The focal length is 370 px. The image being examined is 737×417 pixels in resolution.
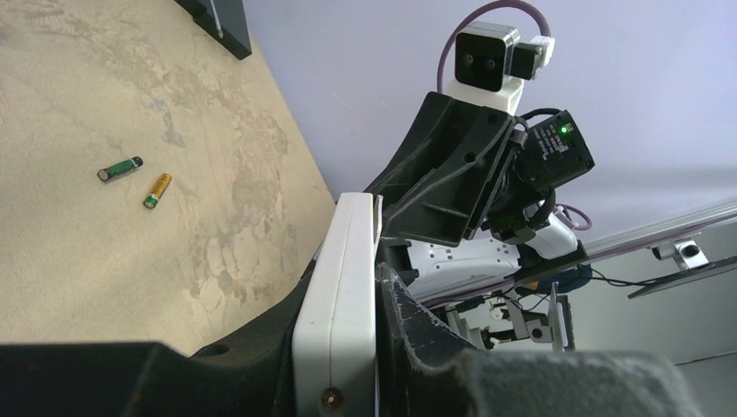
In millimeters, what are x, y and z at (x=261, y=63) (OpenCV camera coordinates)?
(-209, -273, 686)

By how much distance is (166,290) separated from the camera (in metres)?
0.335

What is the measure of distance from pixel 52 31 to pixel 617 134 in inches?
33.35

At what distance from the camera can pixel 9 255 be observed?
23.6 centimetres

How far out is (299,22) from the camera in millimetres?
710

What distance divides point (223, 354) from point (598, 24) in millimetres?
797

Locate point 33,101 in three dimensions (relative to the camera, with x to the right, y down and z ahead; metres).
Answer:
(-0.259, -0.084, 0.281)

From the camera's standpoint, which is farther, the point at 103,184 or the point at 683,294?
the point at 683,294

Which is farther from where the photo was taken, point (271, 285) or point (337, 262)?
point (271, 285)

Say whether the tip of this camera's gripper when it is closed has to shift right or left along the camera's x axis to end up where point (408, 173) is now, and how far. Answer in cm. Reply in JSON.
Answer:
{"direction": "right", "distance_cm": 3.1}

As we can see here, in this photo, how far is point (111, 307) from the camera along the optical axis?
284 millimetres

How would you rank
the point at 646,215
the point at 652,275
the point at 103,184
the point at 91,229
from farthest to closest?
the point at 652,275 → the point at 646,215 → the point at 103,184 → the point at 91,229

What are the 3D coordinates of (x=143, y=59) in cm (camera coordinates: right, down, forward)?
(-25.4, -16.7, 40.6)

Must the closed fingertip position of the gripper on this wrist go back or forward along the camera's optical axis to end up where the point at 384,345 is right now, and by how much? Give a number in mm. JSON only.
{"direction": "back", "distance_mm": 56}

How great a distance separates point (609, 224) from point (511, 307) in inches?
11.72

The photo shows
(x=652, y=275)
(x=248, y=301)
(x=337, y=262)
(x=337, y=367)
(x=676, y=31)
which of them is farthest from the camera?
(x=652, y=275)

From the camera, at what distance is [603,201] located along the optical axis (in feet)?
2.535

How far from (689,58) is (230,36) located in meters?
0.777

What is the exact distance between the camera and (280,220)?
1.853 feet

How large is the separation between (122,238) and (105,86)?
0.492 ft

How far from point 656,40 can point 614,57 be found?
68 mm

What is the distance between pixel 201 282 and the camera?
37.8 cm

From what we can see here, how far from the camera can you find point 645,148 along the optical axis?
2.365 feet

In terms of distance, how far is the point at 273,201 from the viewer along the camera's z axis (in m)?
0.565

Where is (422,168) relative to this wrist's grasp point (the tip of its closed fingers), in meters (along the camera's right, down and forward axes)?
(0.042, -0.055, 0.114)

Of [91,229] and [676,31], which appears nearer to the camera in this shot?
[91,229]

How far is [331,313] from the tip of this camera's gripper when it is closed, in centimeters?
5.7
